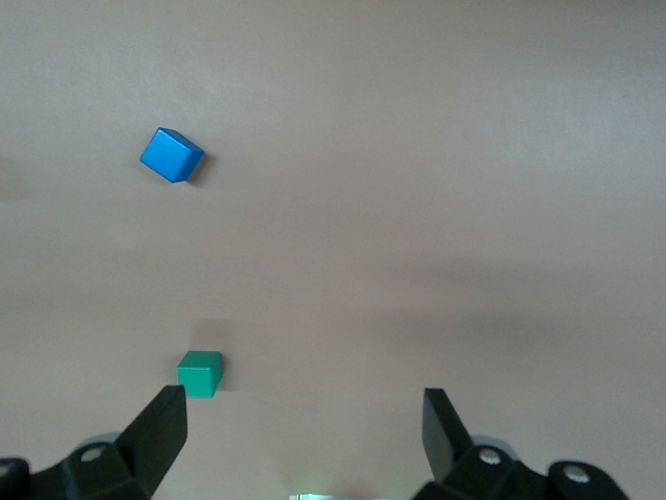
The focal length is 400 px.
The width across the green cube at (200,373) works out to 66 mm.
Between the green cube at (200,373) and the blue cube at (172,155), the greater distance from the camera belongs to the green cube.
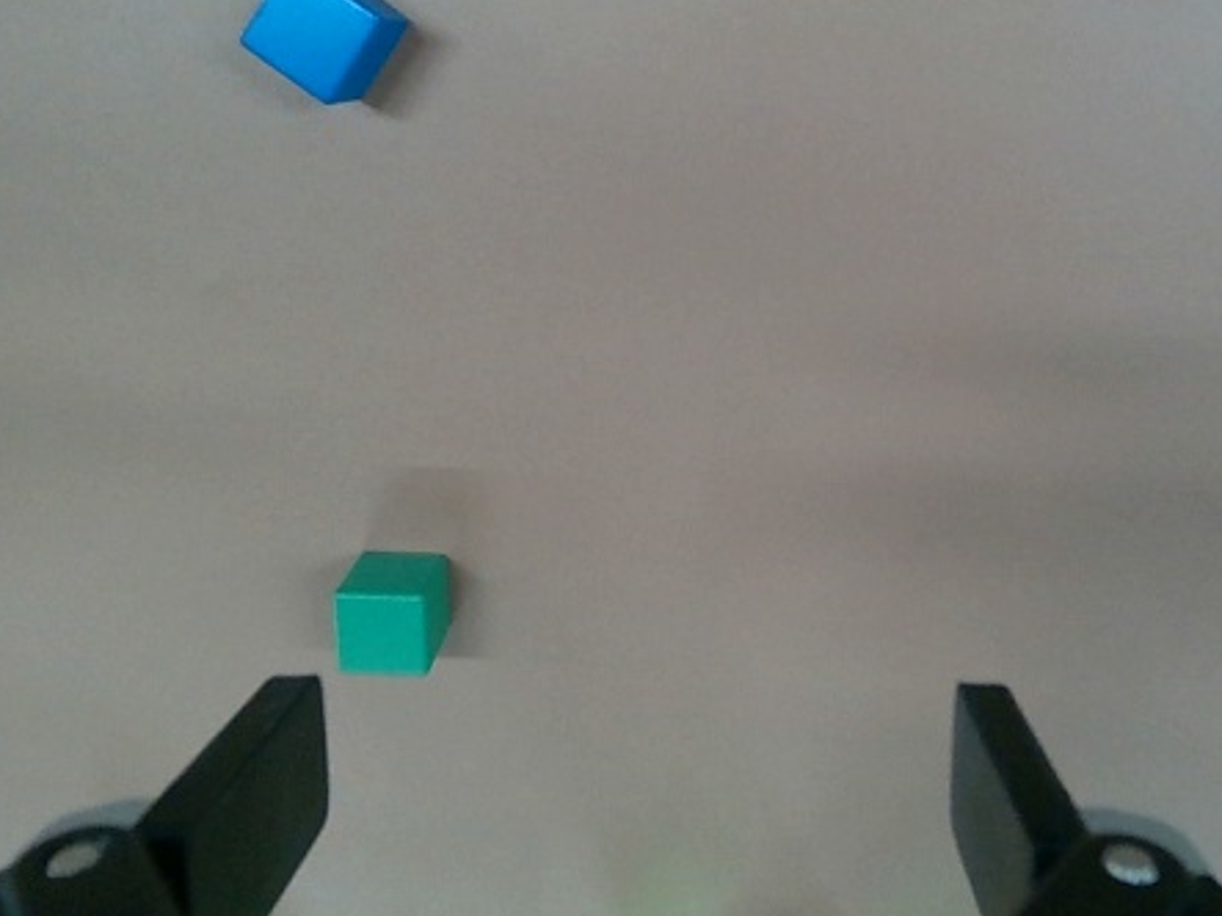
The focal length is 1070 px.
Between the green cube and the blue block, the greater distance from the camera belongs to the green cube.
